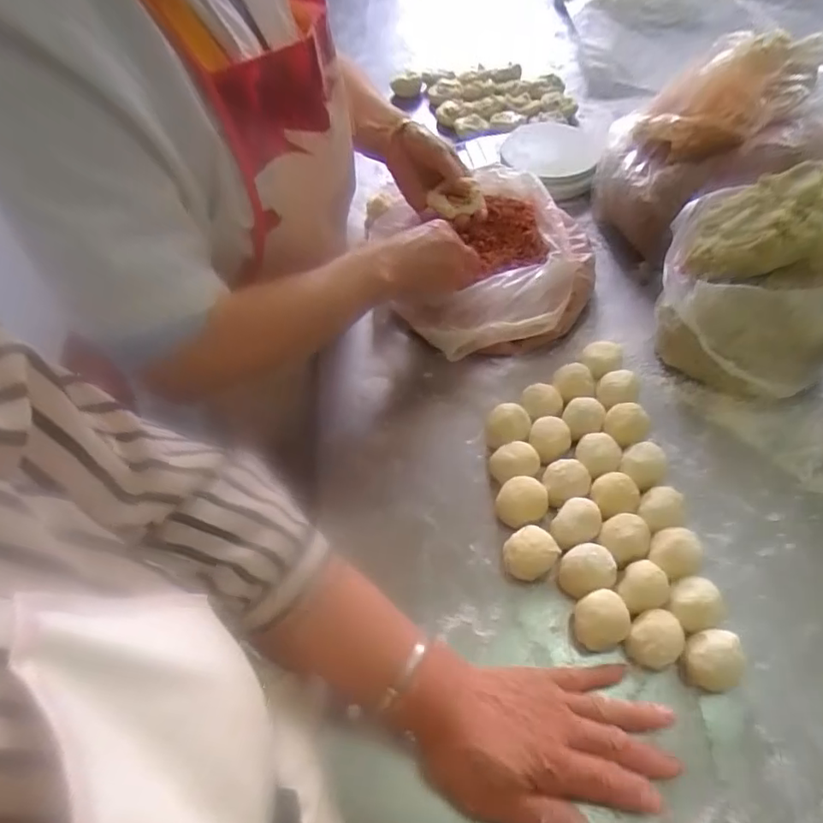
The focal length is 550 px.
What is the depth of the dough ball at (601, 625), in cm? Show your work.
Edge pixels: (602, 588), (602, 652)
True size ≈ 5.1 cm
Size in pixels = 652 − 588 = 64 px
Distance = focal length × true size / size in pixels = 550 × 5.1 / 64 = 43.8 cm
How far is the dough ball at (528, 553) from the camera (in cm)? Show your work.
Edge pixels: (502, 553), (561, 553)
True size ≈ 5.0 cm
Size in pixels = 561 − 502 = 59 px
Distance = focal length × true size / size in pixels = 550 × 5.0 / 59 = 46.6 cm
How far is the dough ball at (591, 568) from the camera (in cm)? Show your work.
Edge pixels: (557, 571), (617, 571)
True size ≈ 5.1 cm
Size in pixels = 617 − 557 = 60 px
Distance = focal length × true size / size in pixels = 550 × 5.1 / 60 = 46.8 cm
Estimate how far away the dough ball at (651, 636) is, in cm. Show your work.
Edge pixels: (655, 609), (655, 671)
True size ≈ 4.9 cm
Size in pixels = 671 − 609 = 62 px
Distance = focal length × true size / size in pixels = 550 × 4.9 / 62 = 43.5 cm
